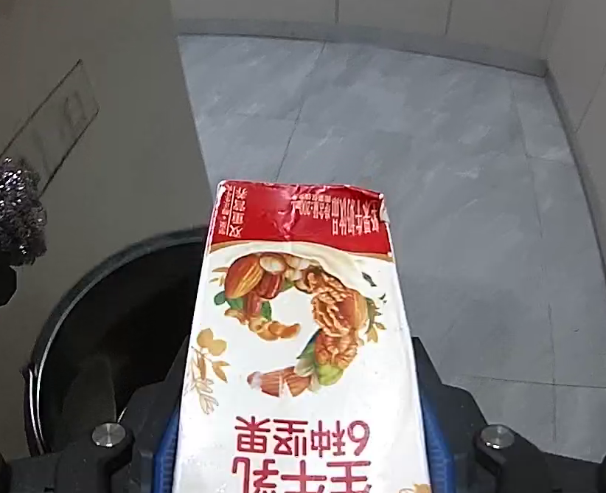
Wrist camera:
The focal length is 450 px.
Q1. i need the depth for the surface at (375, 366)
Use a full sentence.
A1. In this image, the depth of the surface at (375, 366) is roughly 9.5 cm.

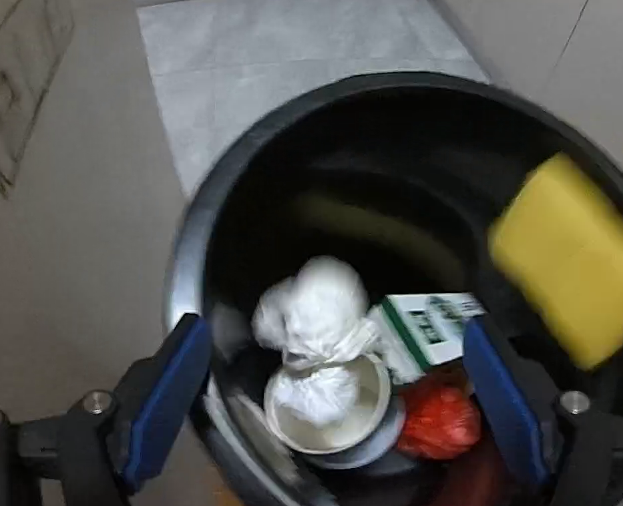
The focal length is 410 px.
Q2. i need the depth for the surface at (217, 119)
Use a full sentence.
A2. In this image, the depth of the surface at (217, 119) is roughly 108.9 cm.

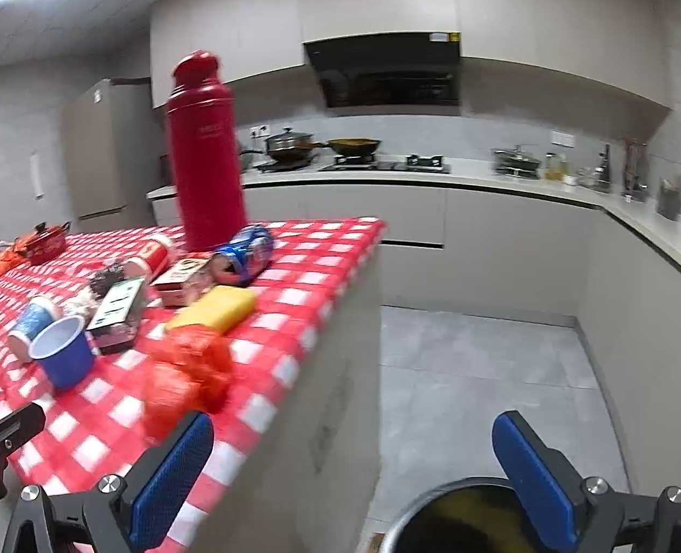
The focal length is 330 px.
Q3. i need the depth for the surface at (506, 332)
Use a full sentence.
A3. In this image, the depth of the surface at (506, 332) is roughly 168.5 cm.

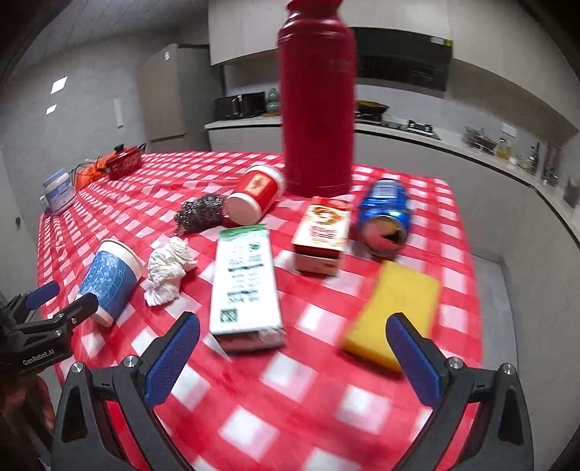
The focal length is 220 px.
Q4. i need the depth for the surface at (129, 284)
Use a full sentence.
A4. In this image, the depth of the surface at (129, 284) is roughly 19.9 cm.

